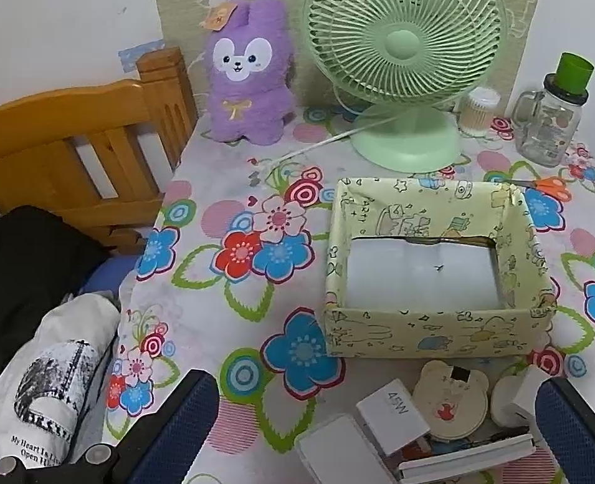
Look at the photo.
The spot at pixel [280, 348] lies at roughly 14.8in from the camera.
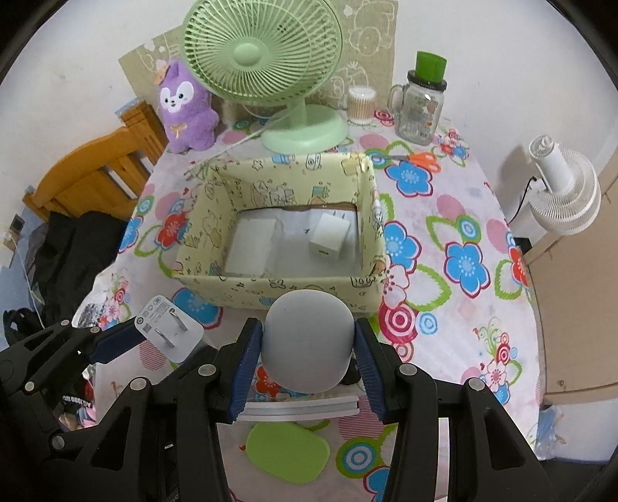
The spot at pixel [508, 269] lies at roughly 10.4in from the camera.
